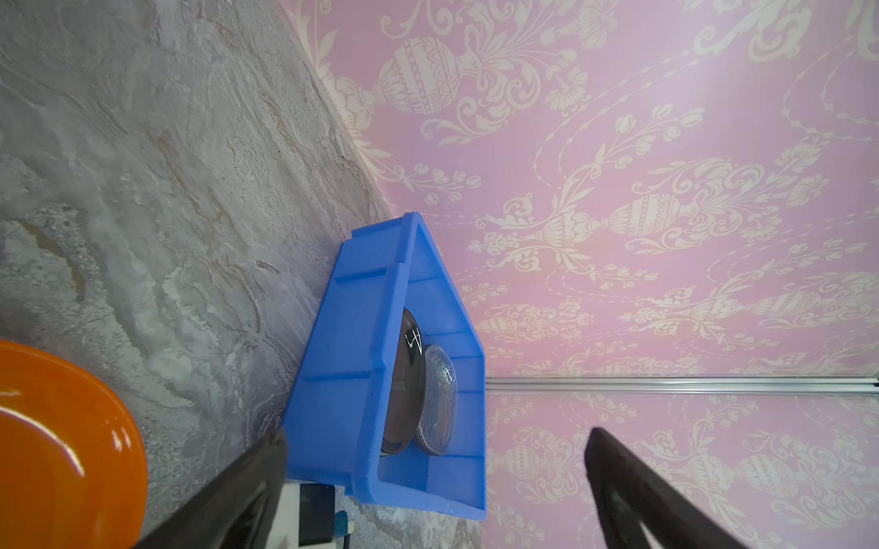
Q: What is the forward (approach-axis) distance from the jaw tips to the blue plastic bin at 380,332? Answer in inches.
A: Around 5 in
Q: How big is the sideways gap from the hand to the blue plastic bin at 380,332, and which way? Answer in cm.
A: 4 cm to the left
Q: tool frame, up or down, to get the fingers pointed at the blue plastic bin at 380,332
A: Down
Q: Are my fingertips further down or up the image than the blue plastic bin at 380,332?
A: Down
